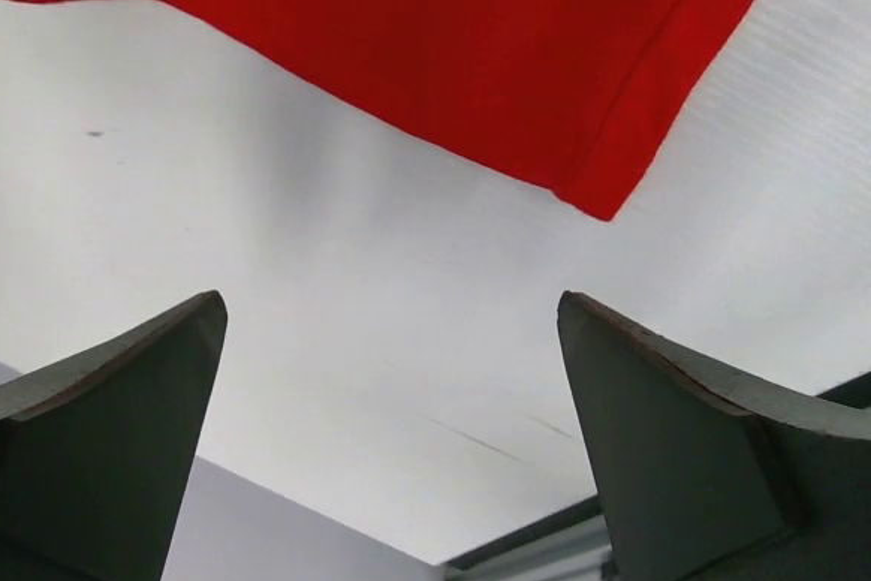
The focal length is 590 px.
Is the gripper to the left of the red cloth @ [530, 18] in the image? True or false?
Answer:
True.
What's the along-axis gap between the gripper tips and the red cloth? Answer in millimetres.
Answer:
Approximately 45mm.
